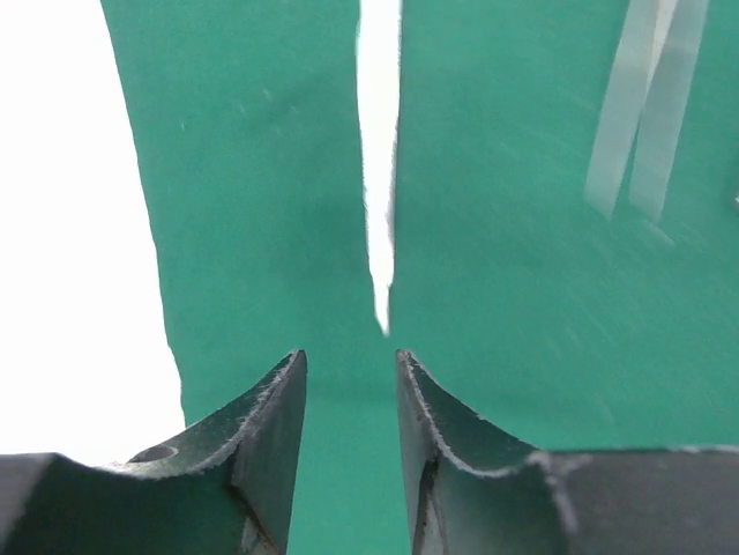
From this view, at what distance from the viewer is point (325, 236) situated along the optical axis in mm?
213

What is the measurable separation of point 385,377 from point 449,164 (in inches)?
4.37

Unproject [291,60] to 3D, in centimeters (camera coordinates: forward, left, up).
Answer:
(18.8, 3.6, 9.2)

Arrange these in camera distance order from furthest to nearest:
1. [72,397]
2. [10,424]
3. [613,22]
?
[10,424]
[72,397]
[613,22]

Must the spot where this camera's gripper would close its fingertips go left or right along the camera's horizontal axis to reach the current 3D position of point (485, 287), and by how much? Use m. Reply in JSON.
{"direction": "right", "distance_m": 0.057}

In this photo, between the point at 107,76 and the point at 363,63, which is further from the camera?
the point at 107,76

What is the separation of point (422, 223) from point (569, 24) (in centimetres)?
9.2

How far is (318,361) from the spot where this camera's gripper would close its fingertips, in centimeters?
9.6

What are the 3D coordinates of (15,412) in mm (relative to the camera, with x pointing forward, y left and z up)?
(325, 264, -95)

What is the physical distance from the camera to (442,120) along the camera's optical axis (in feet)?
0.597

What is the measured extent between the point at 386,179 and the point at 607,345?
0.122 m

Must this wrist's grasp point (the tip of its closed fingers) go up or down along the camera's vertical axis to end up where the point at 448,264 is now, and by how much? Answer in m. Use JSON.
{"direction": "up", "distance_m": 0.032}

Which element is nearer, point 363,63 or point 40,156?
point 363,63

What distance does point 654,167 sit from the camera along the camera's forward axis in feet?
0.557

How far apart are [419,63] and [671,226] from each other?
0.118 meters

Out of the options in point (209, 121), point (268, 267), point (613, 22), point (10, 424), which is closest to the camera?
point (613, 22)

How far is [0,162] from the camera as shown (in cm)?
24.5

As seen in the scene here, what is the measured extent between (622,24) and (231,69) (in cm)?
15.5

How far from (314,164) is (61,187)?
14.8 centimetres

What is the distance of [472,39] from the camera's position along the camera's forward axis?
0.169 meters

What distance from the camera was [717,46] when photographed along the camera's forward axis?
6.01 inches

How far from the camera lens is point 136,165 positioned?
0.224 m

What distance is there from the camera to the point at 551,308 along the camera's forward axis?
0.651 ft

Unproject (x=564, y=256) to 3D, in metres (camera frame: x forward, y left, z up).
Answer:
(0.190, -0.079, 0.011)

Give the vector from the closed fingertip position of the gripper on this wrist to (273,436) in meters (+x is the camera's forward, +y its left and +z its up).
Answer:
(-0.058, 0.013, -0.007)

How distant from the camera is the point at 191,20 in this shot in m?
0.192

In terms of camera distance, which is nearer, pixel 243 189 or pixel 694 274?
pixel 694 274
